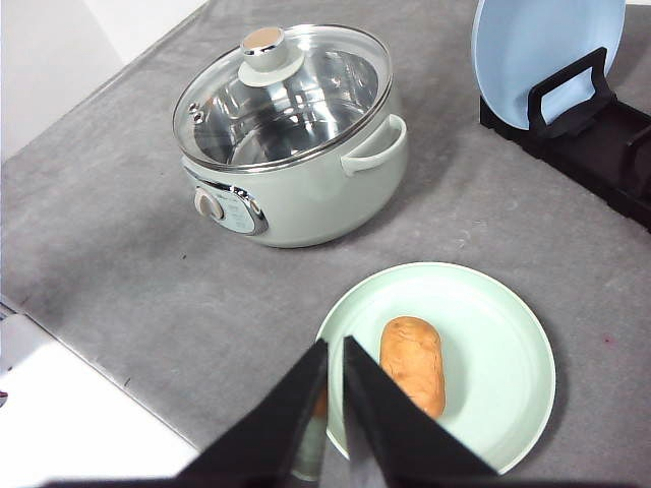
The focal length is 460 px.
width of the steamer in scene - 22.4 cm
the blue plate @ (544,46) vs the steamer farther - the blue plate
farther item, the pale green plate @ (488,306) vs the orange-brown potato - the pale green plate
spatial distance the orange-brown potato @ (414,364) to the blue plate @ (544,46) - 39.0 cm
